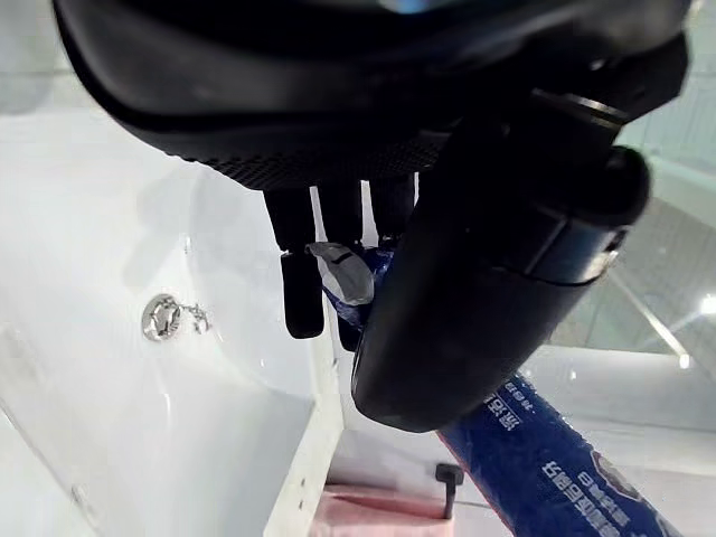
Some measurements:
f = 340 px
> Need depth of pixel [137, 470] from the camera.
~36.3 cm
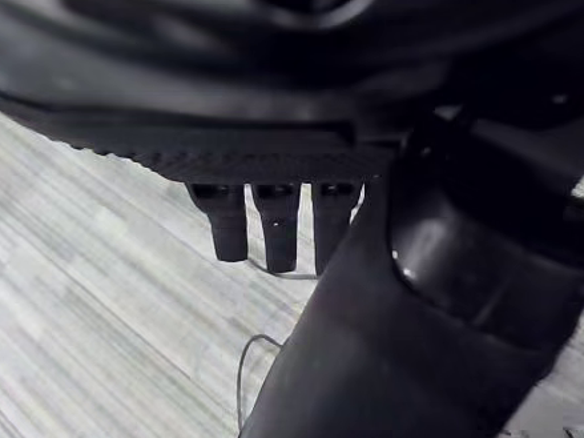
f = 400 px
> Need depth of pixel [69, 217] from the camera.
~84.7 cm
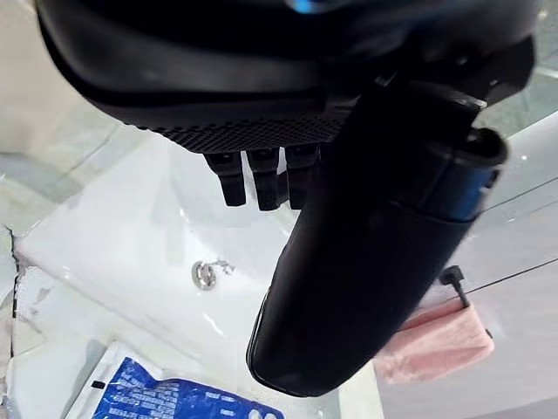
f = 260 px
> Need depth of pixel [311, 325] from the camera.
~6.1 cm
